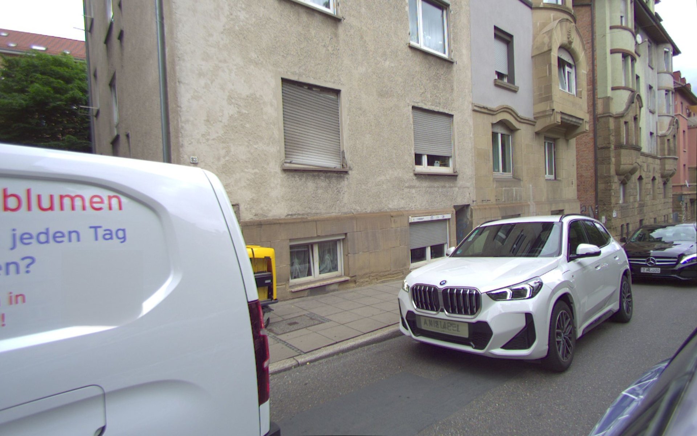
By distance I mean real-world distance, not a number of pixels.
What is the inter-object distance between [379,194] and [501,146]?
6.65m

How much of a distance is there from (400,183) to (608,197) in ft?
56.6

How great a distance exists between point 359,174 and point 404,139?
1801 millimetres

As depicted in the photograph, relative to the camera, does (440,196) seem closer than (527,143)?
Yes

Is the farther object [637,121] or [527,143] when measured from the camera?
[637,121]

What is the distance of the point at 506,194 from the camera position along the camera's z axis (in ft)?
40.6

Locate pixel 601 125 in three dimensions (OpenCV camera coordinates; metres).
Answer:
(14.36, -4.73, 20.11)

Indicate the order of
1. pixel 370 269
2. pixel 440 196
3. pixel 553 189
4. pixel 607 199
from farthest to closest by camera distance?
1. pixel 607 199
2. pixel 553 189
3. pixel 440 196
4. pixel 370 269

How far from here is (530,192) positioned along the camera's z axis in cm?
1355

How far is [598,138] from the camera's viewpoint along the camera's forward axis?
20.3 meters

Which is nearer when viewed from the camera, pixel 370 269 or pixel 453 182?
pixel 370 269

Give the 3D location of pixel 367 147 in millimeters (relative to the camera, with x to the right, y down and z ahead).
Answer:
(544, -1466, 8284)

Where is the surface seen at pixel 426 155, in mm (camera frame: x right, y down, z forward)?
(2253, -1525, 9834)

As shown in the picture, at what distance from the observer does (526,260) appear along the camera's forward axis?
4.14m

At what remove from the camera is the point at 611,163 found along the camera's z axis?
19.8 meters

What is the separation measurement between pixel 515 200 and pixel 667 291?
578 centimetres

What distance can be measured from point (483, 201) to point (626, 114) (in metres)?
15.0

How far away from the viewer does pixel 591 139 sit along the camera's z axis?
20.6 m

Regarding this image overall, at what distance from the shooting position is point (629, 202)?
2154 cm

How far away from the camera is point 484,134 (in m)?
11.5

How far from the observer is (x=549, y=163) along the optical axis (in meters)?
15.3

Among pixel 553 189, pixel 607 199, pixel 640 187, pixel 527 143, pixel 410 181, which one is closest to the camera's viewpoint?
pixel 410 181

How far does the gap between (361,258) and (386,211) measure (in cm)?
135
